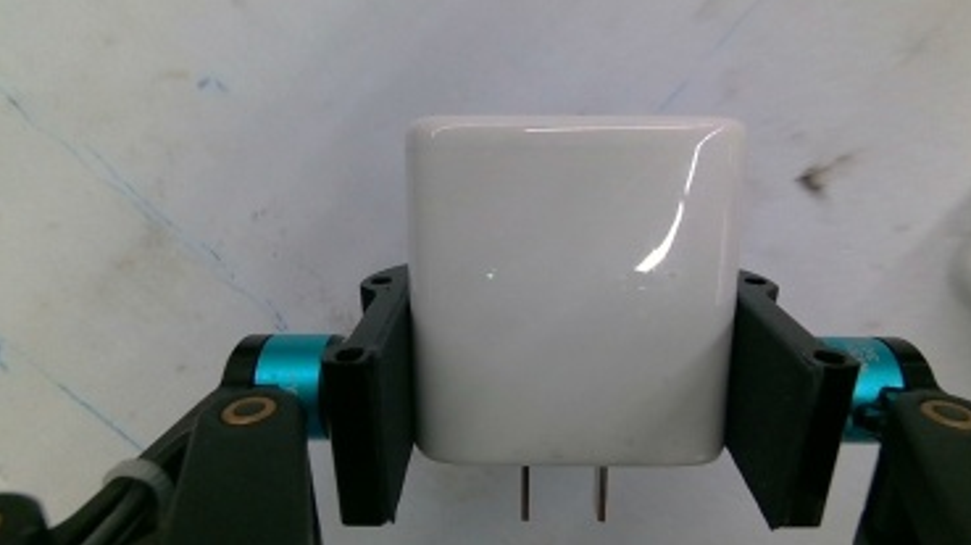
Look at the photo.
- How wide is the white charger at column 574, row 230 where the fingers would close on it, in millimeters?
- 48 millimeters
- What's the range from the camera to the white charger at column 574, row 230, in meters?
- 0.083 meters
